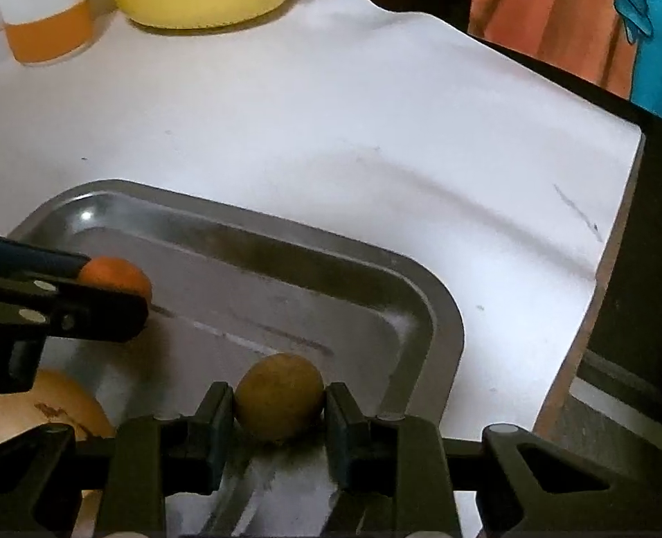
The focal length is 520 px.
The point at (607, 408) vs the steel tray @ (439, 321): how much deeper into the scene is the first?
Around 69.0 cm.
The point at (83, 192) vs the point at (125, 399): how much deeper into the scene is the first?
Around 6.3 cm.
The point at (372, 118) vs the point at (554, 391): how much deeper into the scene is the first?
Around 12.7 cm.
Please tell me the depth of the point at (153, 123) as seen from the camera.
Around 30.0 cm.
